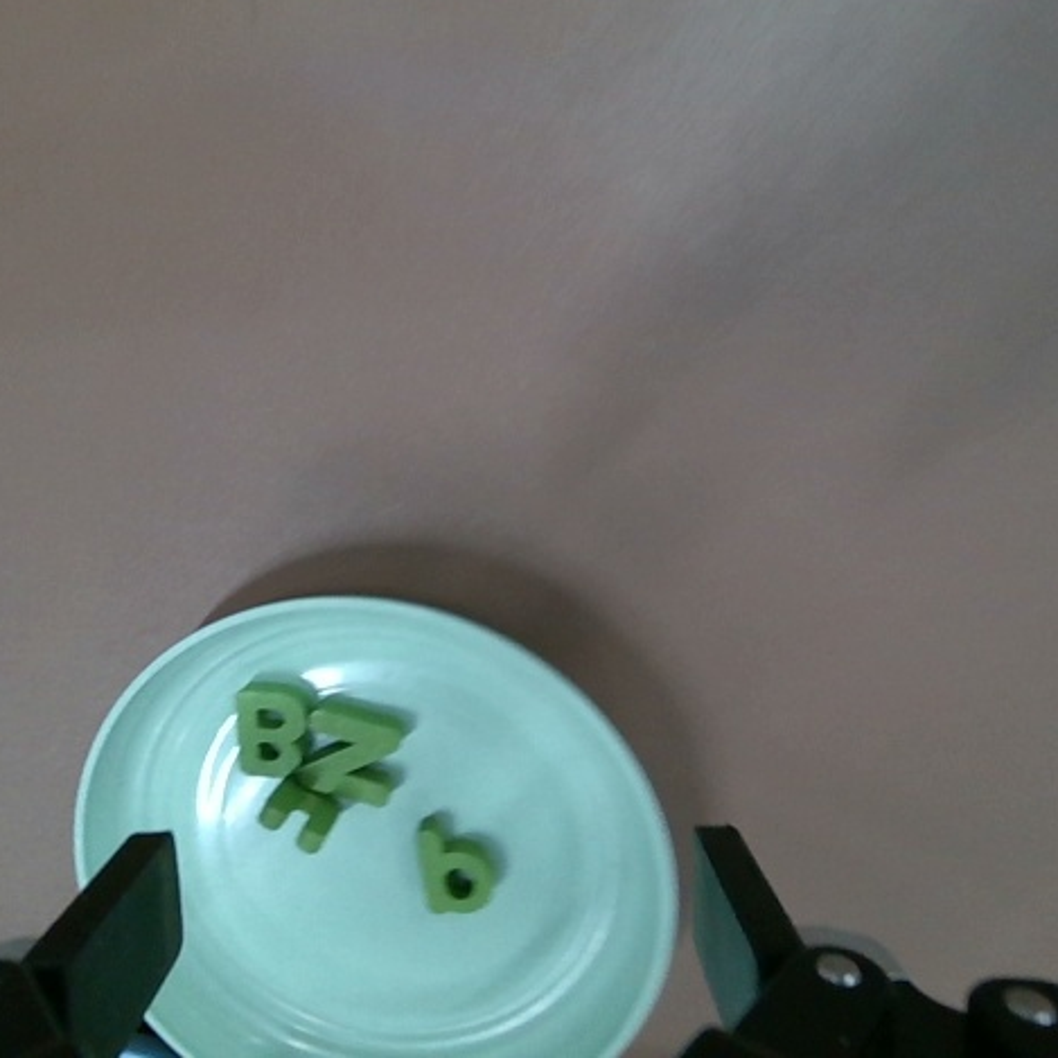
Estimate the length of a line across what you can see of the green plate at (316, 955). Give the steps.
Real span: about 19.2 cm
Edge pixels: (77, 827), (664, 827)
Span in the image = 664 - 77 = 587 px
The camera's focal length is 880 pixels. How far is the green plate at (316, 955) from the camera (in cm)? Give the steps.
Depth = focal length * real span / span in the image = 880 * 19.2 / 587 = 28.8 cm
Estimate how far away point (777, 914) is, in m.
0.117
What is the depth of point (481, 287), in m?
0.260
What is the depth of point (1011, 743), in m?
0.271
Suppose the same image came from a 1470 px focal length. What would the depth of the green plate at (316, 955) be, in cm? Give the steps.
Depth = focal length * real span / span in the image = 1470 * 19.2 / 587 = 48.1 cm
